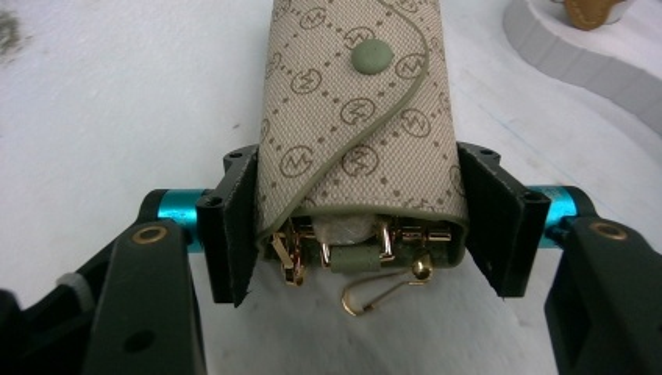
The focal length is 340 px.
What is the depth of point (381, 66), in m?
0.084
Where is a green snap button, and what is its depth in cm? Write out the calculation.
Pixel: (370, 53)
Endpoints: (352, 57), (392, 57)
Size in pixels = 392 - 352 = 40 px
Actual size ≈ 1.0 cm
Distance from the camera = focal length · actual size / size in pixels = 340 · 1.0 / 40 = 8.5 cm
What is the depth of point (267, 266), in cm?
10.0
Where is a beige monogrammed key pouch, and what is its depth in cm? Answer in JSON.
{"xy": [359, 167], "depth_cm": 7.8}
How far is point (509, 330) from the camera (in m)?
0.093
